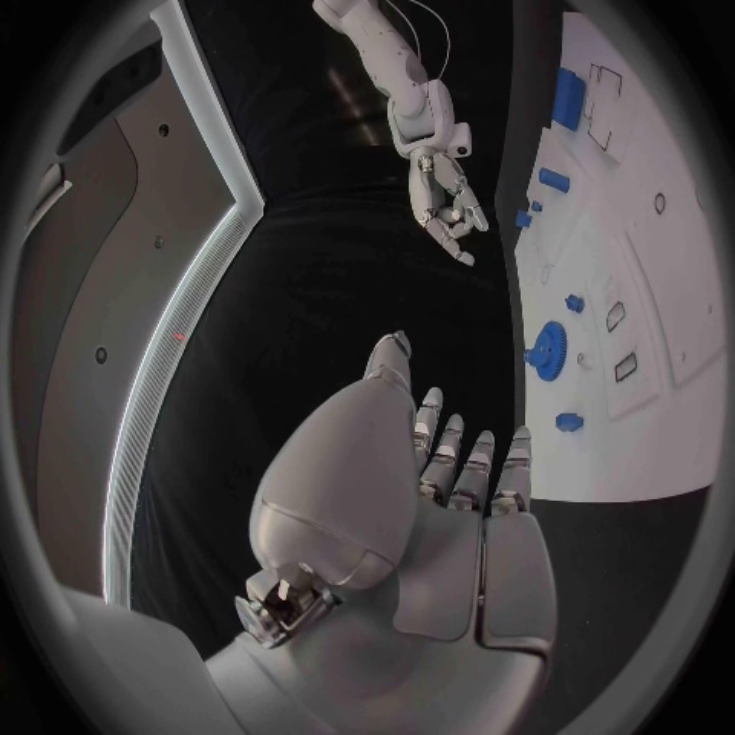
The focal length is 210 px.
distance from camera to the spot at (233, 186) in centimeters? Roughly is fine.
Answer: 102 cm
The spot at (228, 382) is how far from the camera in centimeters? Roughly is fine.
Answer: 76 cm
What's the spatial distance between the spot at (486, 294) and the spot at (351, 137) in centimeters? Roughly is fine.
Answer: 118 cm
So how far is the spot at (259, 359) from the spot at (201, 322) in centimeters? Roughly is fine.
Answer: 58 cm
How far off is the spot at (228, 382) from the spot at (529, 193) in centimeters? Roughly is fine.
Answer: 105 cm
Camera distance of the spot at (259, 359) in centimeters? Roughly is fine.
Answer: 77 cm
